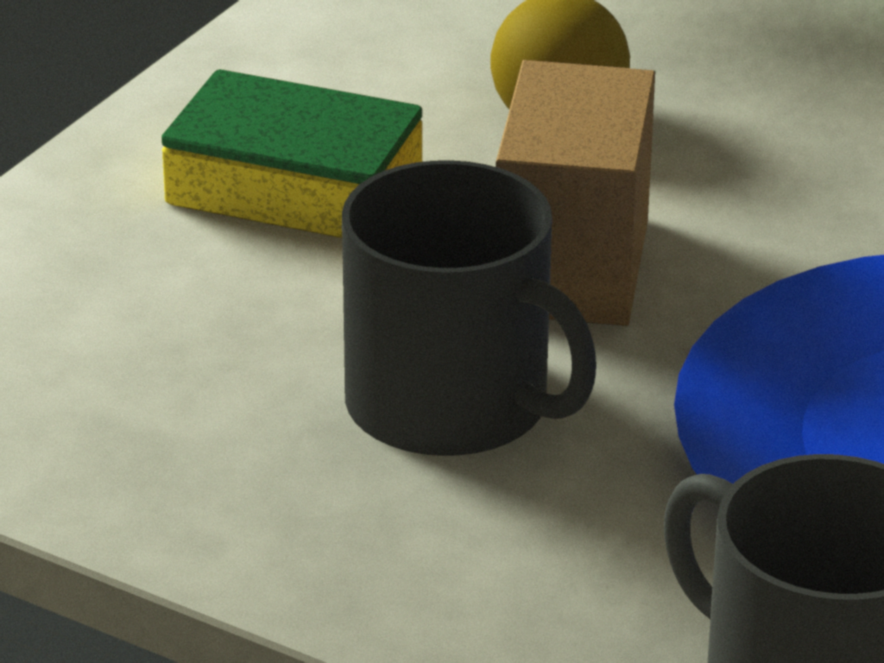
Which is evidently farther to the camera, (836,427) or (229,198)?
(229,198)

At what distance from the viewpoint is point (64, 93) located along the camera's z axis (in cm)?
341.0

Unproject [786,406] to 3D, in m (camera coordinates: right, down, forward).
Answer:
(0.144, 0.031, 1.303)

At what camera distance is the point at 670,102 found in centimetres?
152.3

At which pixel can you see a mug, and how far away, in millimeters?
(795, 544), 1153 millimeters

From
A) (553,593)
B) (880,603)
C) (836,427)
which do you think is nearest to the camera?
(880,603)

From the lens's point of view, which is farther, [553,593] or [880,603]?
[553,593]

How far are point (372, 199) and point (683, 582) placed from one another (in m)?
0.227

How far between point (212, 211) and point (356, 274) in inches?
7.60

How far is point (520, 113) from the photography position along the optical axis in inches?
53.42

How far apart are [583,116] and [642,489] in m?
0.182

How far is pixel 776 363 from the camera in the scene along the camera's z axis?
1322 millimetres

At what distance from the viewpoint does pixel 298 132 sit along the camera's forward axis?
4.675ft

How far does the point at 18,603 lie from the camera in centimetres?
268.9

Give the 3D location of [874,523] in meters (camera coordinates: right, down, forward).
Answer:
(0.158, 0.070, 1.142)

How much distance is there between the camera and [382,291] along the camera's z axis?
1.249m

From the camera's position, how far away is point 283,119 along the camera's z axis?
1.435 meters

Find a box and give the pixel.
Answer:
(587, 174)

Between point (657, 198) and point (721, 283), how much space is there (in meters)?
0.075
